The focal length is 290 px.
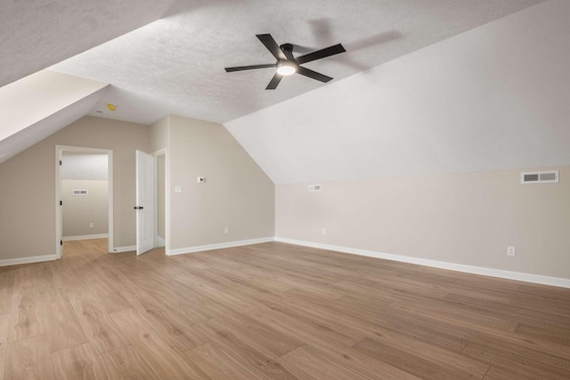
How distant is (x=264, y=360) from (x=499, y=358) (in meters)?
1.67

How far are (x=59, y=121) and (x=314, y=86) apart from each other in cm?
406

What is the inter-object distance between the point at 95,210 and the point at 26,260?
3675mm

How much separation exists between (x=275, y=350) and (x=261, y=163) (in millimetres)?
5296

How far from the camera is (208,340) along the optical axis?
7.63ft

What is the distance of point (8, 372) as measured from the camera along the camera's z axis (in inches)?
73.5

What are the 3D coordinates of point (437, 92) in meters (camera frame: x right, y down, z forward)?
(1.93, -1.24, 3.68)

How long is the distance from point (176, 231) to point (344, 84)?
13.6 feet

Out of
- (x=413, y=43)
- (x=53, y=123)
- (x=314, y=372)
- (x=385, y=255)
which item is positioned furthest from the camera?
(x=385, y=255)

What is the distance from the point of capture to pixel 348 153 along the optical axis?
541 cm

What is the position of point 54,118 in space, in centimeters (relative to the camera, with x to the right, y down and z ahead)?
(-320, -99, 387)

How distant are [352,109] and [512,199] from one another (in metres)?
2.56

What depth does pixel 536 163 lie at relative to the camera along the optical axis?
3842 millimetres

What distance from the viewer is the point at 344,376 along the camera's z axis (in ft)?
6.12

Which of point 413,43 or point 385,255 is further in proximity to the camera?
point 385,255

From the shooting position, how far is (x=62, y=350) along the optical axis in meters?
2.15

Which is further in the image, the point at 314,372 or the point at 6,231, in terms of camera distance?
the point at 6,231

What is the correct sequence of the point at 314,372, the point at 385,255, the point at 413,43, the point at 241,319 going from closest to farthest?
the point at 314,372 < the point at 241,319 < the point at 413,43 < the point at 385,255

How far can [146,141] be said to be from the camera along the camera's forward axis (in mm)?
6581

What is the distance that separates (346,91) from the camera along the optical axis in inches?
170

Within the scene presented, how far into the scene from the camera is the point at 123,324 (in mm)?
2583

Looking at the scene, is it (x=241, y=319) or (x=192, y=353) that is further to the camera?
(x=241, y=319)

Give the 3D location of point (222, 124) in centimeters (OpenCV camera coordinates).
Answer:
(-144, -150, 654)
